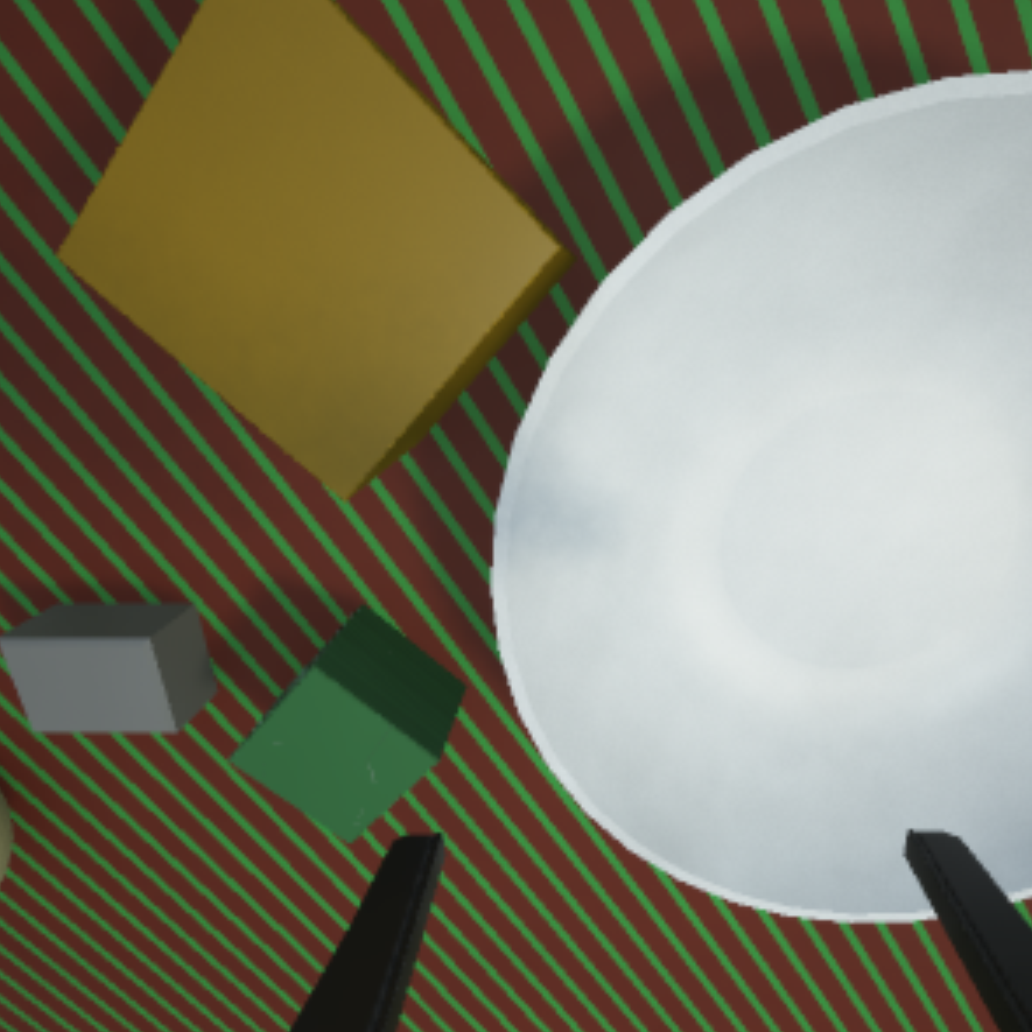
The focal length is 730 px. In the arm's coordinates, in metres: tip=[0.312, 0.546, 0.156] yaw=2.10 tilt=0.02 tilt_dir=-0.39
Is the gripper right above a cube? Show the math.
Cube: at (309, 225)
Spot straight below the gripper: (648, 602)
Error right in the picture ≈ -0.057 m
Error up in the picture ≈ 0.087 m
Picture right, in the arm's axes = (cos(yaw), sin(yaw)) = (cos(2.10), sin(2.10)) = (-0.505, 0.863)
Picture up, in the arm's axes = (-sin(yaw), cos(yaw)) = (-0.863, -0.505)
Move = error right · picture right + error up · picture up = -0.057 · (-0.505, 0.863) + 0.087 · (-0.863, -0.505) = (-0.046, -0.093) m
Target = tip + move = (0.312, 0.546) + (-0.046, -0.093) = (0.266, 0.453) m
Length of the move = √((-0.046)² + (-0.093)²) = 0.104 m
Lined up (within 0.02 m)? 0.104 ≥ 0.02, so no
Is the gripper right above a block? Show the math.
Block: at (355, 725)
Spot straight below the gripper: (648, 602)
Error right in the picture ≈ -0.073 m
Error up in the picture ≈ -0.020 m
Picture right, in the arm's axes = (cos(yaw), sin(yaw)) = (cos(2.10), sin(2.10)) = (-0.505, 0.863)
Picture up, in the arm's axes = (-sin(yaw), cos(yaw)) = (-0.863, -0.505)
Move = error right · picture right + error up · picture up = -0.073 · (-0.505, 0.863) + (-0.020) · (-0.863, -0.505) = (0.054, -0.053) m
Target = tip + move = (0.312, 0.546) + (0.054, -0.053) = (0.366, 0.493) m
Length of the move = √(0.054² + (-0.053)²) = 0.076 m
Lined up (within 0.02 m)? 0.076 ≥ 0.02, so no
